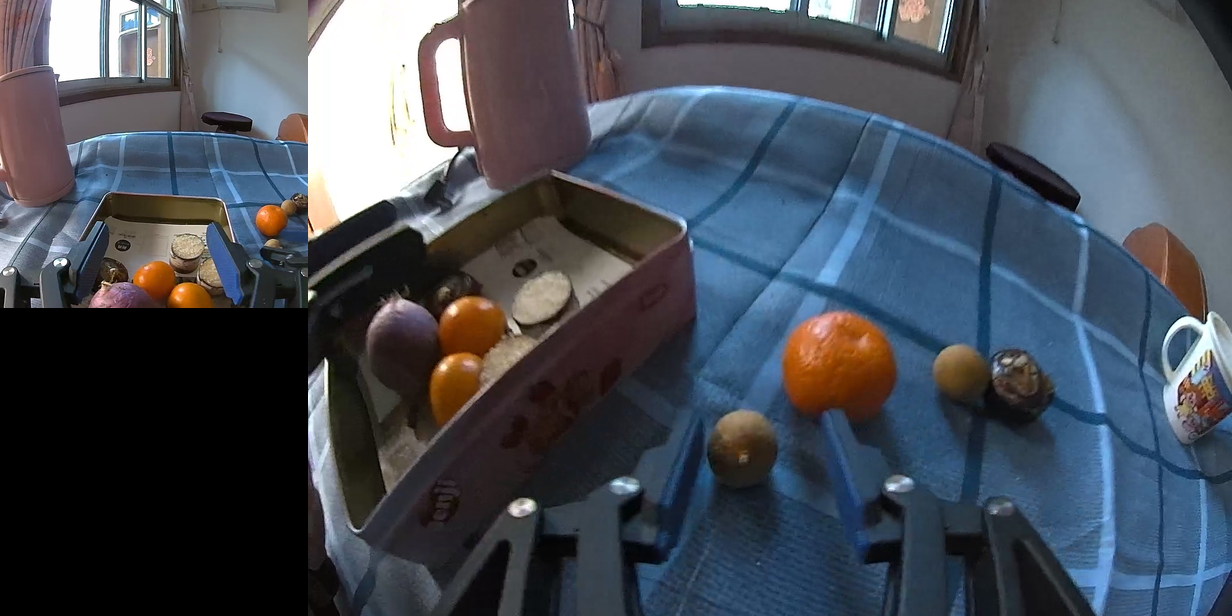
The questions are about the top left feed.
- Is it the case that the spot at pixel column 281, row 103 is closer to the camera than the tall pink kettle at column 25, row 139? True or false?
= False.
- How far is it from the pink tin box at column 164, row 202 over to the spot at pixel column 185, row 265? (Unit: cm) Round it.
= 9
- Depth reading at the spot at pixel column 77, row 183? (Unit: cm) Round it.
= 35
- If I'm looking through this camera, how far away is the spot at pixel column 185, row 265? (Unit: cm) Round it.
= 16
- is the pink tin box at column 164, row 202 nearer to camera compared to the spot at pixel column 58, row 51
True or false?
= True.
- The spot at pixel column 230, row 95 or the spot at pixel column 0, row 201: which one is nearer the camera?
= spot at pixel column 0, row 201
